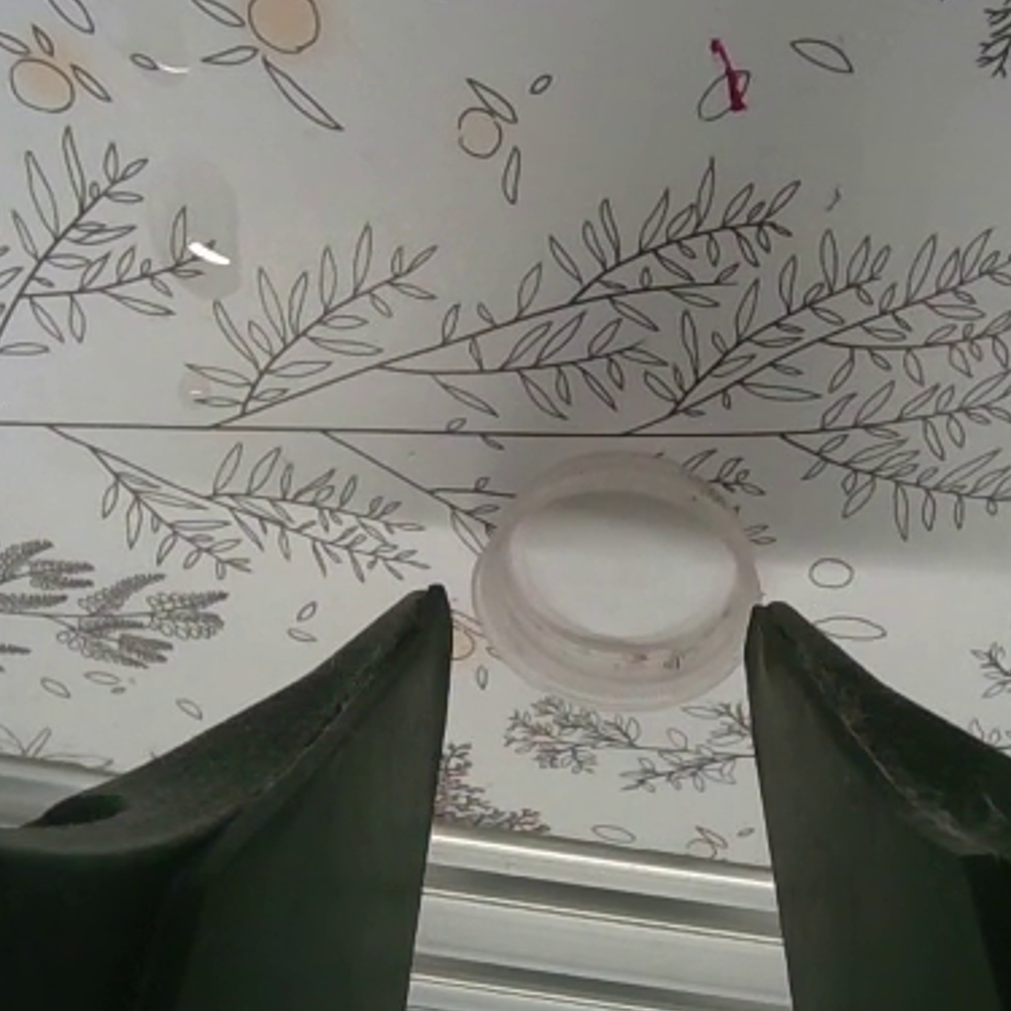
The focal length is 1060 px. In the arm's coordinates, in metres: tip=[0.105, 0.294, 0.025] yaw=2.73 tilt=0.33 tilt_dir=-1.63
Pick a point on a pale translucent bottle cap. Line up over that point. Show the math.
Pale translucent bottle cap: at (613, 580)
Where the gripper would land: (611, 549)
Error right in the picture ≈ 0.001 m
Error up in the picture ≈ -0.006 m
Picture right, in the arm's axes = (cos(yaw), sin(yaw)) = (cos(2.73), sin(2.73)) = (-0.916, 0.400)
Picture up, in the arm's axes = (-sin(yaw), cos(yaw)) = (-0.400, -0.916)
Move = error right × picture right + error up × picture up = 0.001 × (-0.916, 0.400) + (-0.006) × (-0.400, -0.916) = (0.001, 0.006) m
Goal = tip + move = (0.105, 0.294) + (0.001, 0.006) = (0.106, 0.300) m
Distance to move = √(0.001² + 0.006²) = 0.006 m
Lined up already (within 0.02 m)? 0.006 < 0.02, so yes
